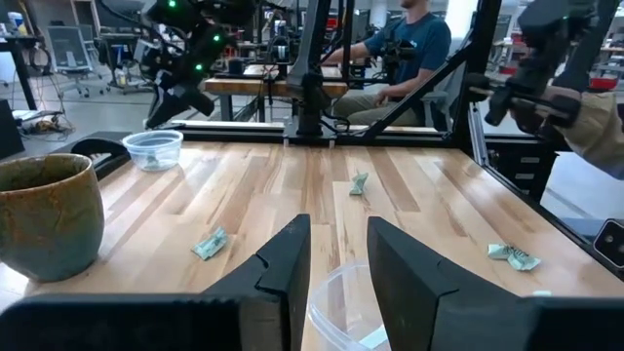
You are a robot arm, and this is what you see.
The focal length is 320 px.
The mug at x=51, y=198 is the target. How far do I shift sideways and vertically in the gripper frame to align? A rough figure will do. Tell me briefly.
Move 25 centimeters left and 6 centimeters down.

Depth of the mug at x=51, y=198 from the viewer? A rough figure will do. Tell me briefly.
I'd say 28 centimeters.

